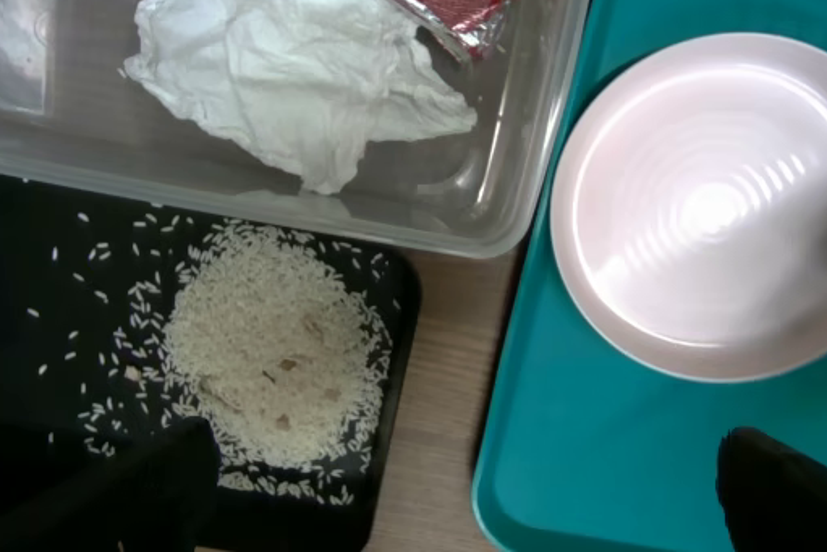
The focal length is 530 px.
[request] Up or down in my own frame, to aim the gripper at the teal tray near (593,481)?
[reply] down
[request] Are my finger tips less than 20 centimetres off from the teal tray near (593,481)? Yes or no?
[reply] No
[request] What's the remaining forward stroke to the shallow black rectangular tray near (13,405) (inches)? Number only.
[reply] 6.6
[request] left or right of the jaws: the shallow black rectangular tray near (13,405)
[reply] left
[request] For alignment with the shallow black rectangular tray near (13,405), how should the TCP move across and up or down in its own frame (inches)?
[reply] left 10.7; down 5.5
